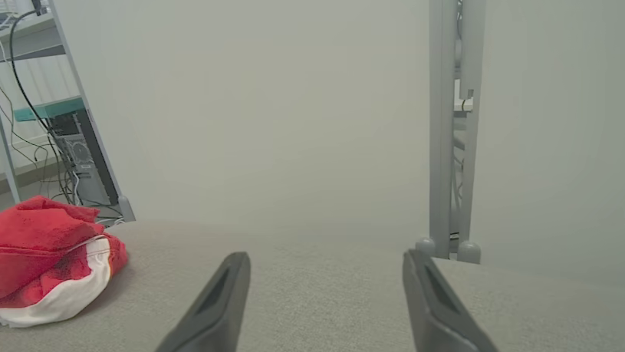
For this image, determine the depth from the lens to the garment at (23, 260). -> Approx. 13.7 inches.
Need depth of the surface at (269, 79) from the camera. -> Approx. 29.4 inches.
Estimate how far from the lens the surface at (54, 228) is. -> Approx. 14.5 inches.
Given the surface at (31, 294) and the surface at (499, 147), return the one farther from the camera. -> The surface at (499, 147).
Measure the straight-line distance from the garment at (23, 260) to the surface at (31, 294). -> Approx. 1.3 inches.
